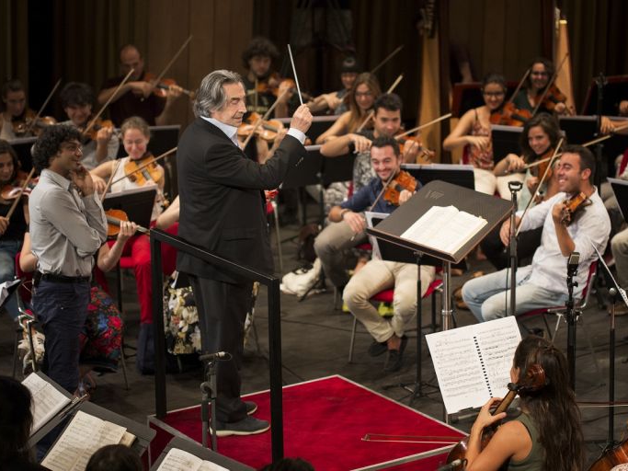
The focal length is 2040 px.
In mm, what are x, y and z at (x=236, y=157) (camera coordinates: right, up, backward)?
(-281, 282, -7426)

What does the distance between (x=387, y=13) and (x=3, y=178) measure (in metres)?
9.33

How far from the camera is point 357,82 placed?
13916 millimetres

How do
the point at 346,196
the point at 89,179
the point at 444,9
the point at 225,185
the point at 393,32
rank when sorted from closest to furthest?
the point at 225,185 → the point at 89,179 → the point at 346,196 → the point at 444,9 → the point at 393,32

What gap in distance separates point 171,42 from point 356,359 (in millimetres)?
7601

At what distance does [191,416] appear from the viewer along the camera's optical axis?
803cm

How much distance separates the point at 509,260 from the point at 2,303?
3.25 m

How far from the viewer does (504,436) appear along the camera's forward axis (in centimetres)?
619

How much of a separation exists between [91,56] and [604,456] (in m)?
11.0

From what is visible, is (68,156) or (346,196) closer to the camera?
(68,156)

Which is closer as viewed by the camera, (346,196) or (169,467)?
(169,467)

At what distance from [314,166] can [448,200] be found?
16.0ft

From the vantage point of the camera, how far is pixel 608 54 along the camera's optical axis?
2093 centimetres

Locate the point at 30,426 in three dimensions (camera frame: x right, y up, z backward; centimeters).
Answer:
(-84, -56, -603)

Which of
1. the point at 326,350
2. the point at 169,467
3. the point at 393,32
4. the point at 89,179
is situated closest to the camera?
the point at 169,467

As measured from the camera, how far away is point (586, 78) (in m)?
20.5

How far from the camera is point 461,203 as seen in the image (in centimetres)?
825

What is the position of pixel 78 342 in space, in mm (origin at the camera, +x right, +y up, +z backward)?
(-1010, -460, -8770)

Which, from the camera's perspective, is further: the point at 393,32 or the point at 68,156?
the point at 393,32

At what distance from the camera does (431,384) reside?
33.1ft

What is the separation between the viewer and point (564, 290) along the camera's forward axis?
9801 millimetres

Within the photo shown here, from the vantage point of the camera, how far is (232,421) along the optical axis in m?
7.70

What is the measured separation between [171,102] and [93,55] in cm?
150
